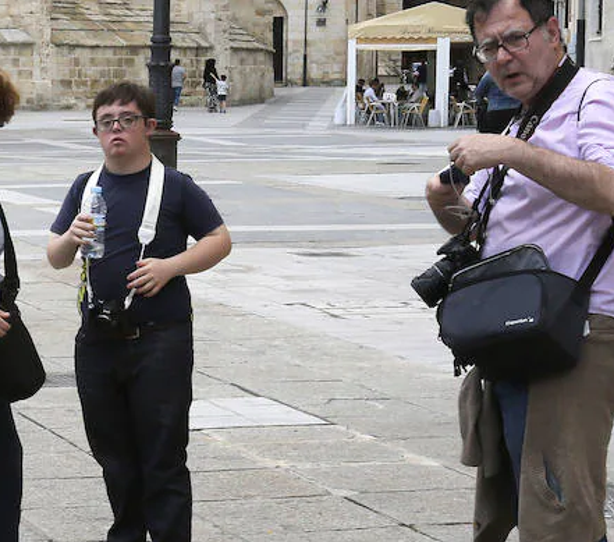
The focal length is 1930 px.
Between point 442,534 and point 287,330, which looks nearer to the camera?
point 442,534

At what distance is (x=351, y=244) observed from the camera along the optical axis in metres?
16.9

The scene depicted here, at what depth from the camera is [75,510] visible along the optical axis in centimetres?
680

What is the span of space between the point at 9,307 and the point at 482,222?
1.54m

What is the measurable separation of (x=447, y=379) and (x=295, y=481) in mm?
2655

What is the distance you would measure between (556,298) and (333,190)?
1931 centimetres

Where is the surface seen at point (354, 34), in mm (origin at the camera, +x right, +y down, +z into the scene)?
(1055, -5277, 43120)

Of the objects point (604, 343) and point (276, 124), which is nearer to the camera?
point (604, 343)

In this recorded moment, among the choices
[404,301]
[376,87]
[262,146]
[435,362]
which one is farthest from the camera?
[376,87]

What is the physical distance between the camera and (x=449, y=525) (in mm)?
6580

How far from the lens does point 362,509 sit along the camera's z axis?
685 centimetres

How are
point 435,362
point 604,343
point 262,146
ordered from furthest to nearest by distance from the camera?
point 262,146
point 435,362
point 604,343

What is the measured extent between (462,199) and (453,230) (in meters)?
0.08

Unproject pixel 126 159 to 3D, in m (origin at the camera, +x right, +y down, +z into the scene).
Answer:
(-0.53, -0.33, 5.65)

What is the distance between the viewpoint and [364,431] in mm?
8414

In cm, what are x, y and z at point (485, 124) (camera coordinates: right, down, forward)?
(136, -112, 1481)

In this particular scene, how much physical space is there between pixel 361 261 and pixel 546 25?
11.1m

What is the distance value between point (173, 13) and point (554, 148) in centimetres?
5172

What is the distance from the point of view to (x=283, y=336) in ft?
37.1

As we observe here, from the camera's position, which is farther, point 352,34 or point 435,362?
point 352,34

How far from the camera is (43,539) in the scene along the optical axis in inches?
251

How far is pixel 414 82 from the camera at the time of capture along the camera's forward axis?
62382mm

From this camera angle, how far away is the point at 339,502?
6.97 m
